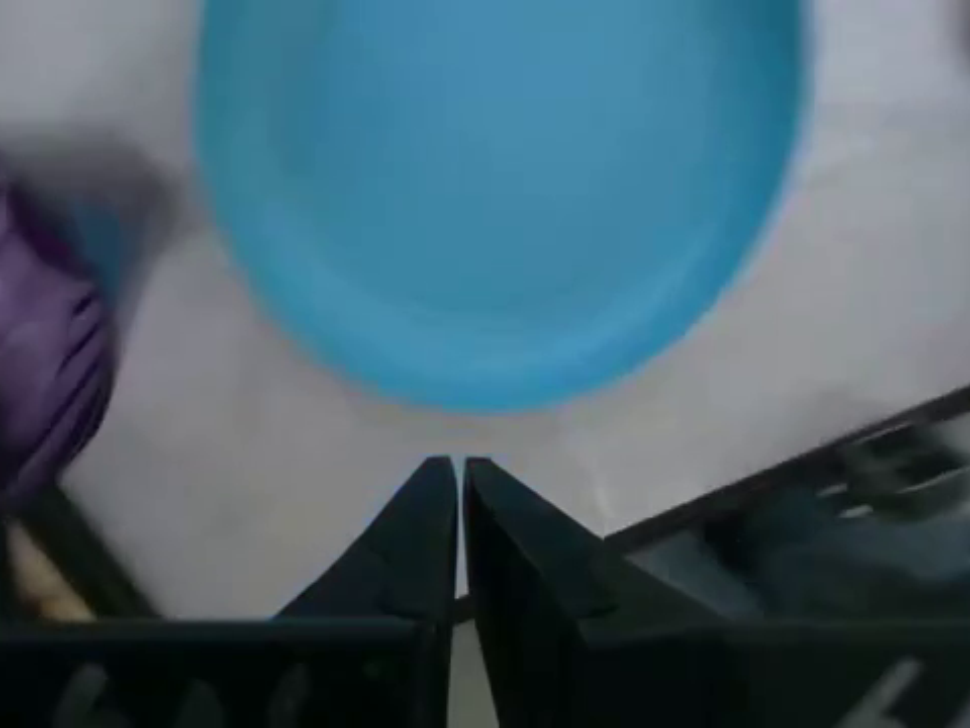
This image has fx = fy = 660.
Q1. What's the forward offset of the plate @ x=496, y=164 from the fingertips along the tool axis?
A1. Roughly 0.233 m ahead of the tips.

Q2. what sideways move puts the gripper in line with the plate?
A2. About 0.035 m to the right.

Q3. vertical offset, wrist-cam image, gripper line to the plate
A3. Around 0.040 m up, I think.

